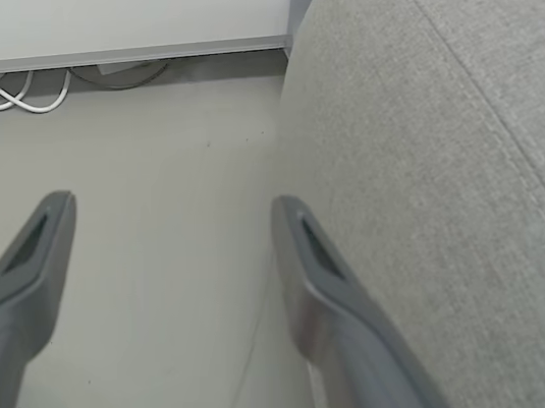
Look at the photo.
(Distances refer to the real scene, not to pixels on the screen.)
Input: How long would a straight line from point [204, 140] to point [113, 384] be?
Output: 0.335 m
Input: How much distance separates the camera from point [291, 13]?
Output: 0.666 m
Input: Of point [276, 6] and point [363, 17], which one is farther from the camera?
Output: Point [276, 6]
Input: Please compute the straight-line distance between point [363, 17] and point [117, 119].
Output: 0.476 m
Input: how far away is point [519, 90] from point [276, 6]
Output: 0.514 m
